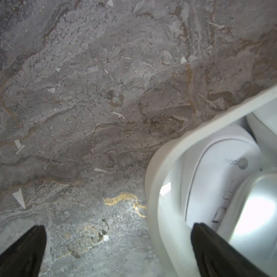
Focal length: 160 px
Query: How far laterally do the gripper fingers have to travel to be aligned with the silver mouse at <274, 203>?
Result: 11.0 centimetres to the right
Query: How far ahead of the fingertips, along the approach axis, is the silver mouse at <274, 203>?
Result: 1.7 centimetres
